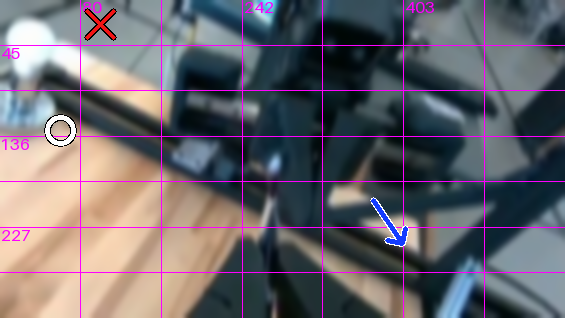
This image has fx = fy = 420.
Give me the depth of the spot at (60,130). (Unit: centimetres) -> 60.3 cm
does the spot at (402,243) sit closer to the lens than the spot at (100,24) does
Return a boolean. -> True
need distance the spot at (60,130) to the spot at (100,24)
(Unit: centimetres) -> 237.7 cm
